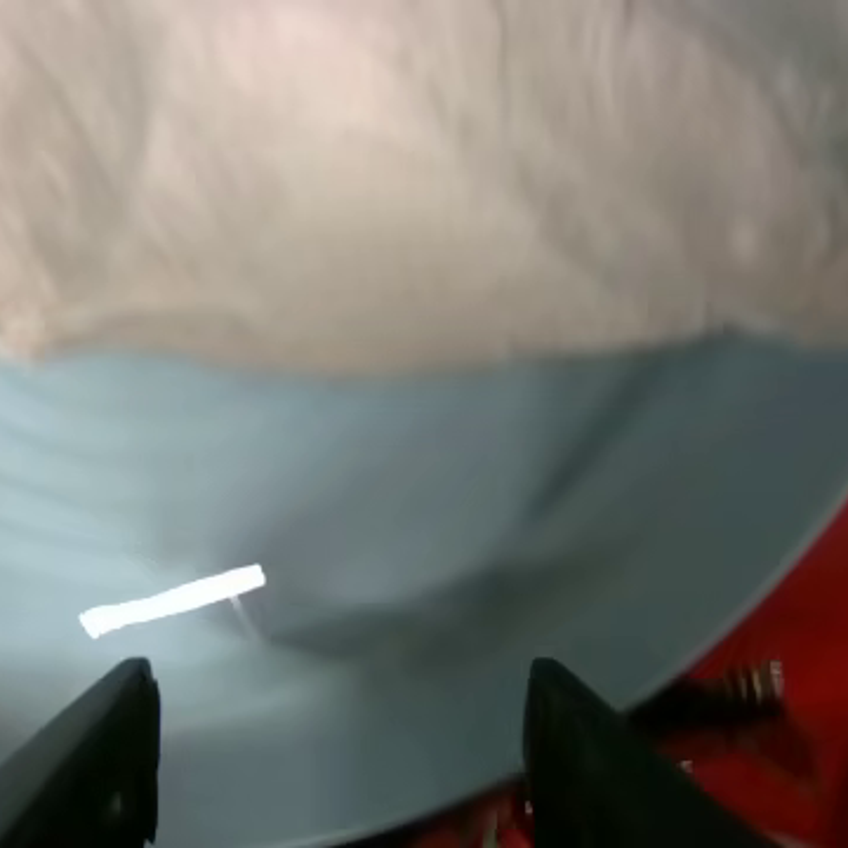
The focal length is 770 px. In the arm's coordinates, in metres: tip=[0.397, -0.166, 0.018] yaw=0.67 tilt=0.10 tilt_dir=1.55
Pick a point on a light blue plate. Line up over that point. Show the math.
Light blue plate: pixel (495, 517)
Spot straight below the gripper: (332, 600)
Error right in the picture ≈ 0.023 m
Error up in the picture ≈ 0.015 m
Picture right, in the arm's axes = (cos(yaw), sin(yaw)) = (cos(0.67), sin(0.67)) = (0.784, 0.621)
Picture up, in the arm's axes = (-sin(yaw), cos(yaw)) = (-0.621, 0.784)
Move = error right × picture right + error up × picture up = 0.023 × (0.784, 0.621) + 0.015 × (-0.621, 0.784) = (0.009, 0.026) m
Goal = tip + move = (0.397, -0.166) + (0.009, 0.026) = (0.406, -0.140) m
Distance to move = √(0.009² + 0.026²) = 0.028 m
Lined up before moving (within 0.02 m)? 0.028 ≥ 0.02, so no
